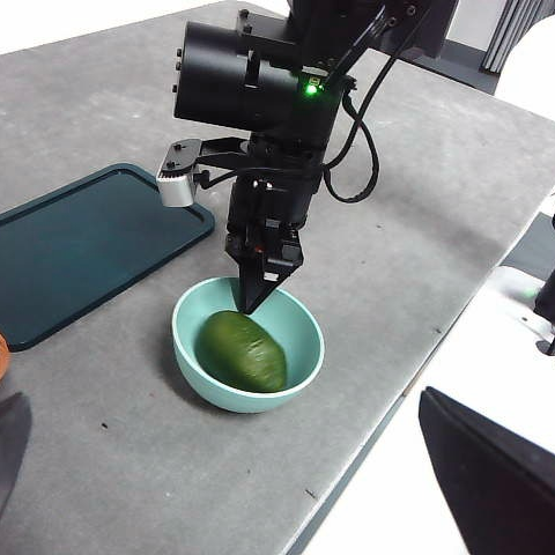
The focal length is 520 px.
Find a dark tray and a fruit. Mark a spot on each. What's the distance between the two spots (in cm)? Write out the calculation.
Dark tray: at (68, 249), depth ≈ 53.0 cm
Fruit: at (243, 349), depth ≈ 40.7 cm
Difference across the image ≈ 19.2 cm
Depth difference = 53.0 - 40.7 = 12.3 cm
Straight-line distance = √(difference across the image² + depth difference²) = √(19.2² + 12.3²) = 22.8 cm
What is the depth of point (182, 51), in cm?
34.2
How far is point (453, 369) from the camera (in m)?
0.47
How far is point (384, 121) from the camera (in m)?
0.82
